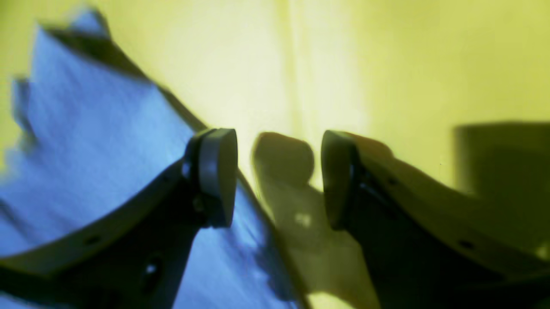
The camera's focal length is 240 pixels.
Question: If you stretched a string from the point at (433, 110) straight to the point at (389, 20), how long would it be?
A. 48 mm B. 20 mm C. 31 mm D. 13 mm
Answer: A

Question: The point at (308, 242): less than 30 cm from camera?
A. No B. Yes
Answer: B

